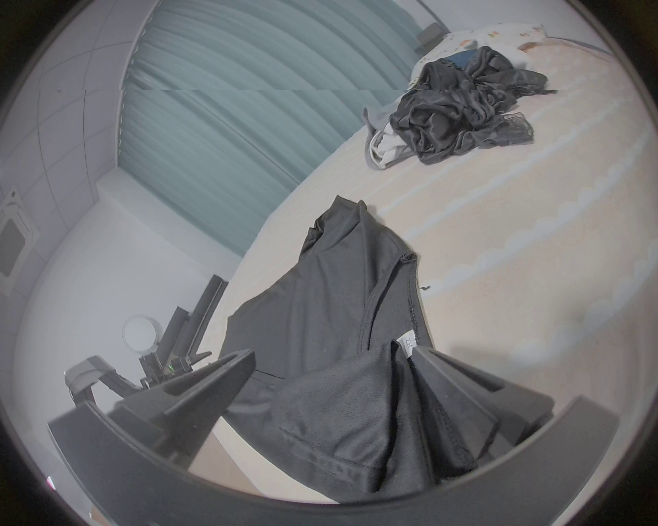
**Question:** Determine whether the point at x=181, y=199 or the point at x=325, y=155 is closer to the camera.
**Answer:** The point at x=325, y=155

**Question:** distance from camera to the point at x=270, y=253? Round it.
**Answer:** Around 2 ft

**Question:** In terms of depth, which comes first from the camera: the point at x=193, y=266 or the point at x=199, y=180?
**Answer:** The point at x=199, y=180

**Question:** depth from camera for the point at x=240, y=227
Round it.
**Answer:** Around 7 ft

